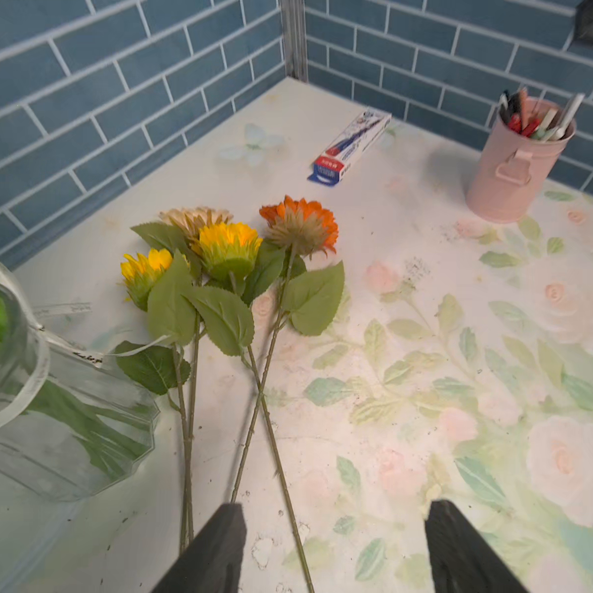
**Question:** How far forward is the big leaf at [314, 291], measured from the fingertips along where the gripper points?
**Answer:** Approx. 0.301 m.

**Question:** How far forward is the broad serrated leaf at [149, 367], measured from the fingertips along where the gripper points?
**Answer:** Approx. 0.206 m.

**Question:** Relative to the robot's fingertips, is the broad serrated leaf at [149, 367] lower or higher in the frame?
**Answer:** In the frame, the broad serrated leaf at [149, 367] appears higher than the robot's fingertips.

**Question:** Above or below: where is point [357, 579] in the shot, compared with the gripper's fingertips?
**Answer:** In the shot, point [357, 579] is below the gripper's fingertips.

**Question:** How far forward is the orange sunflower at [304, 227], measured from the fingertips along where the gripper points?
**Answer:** Approx. 0.328 m.

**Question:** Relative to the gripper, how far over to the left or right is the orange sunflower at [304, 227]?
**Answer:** Maybe 0.036 m left.

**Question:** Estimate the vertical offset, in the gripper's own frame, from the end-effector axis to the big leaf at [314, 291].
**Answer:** The gripper should go 0.065 m down.

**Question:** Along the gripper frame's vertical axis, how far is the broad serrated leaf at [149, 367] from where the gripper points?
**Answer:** It's 0.099 m down in the gripper's frame.

